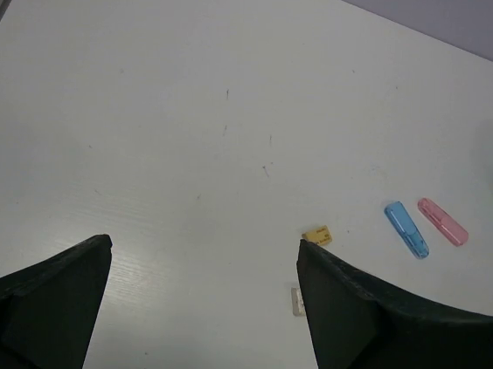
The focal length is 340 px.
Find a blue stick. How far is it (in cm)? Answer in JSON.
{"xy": [406, 229], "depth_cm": 46.5}
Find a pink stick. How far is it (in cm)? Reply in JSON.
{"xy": [442, 222], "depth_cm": 48.7}
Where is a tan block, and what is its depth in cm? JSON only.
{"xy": [316, 235], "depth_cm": 42.7}
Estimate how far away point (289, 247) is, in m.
0.427
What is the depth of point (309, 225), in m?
0.443
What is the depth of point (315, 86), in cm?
51.2
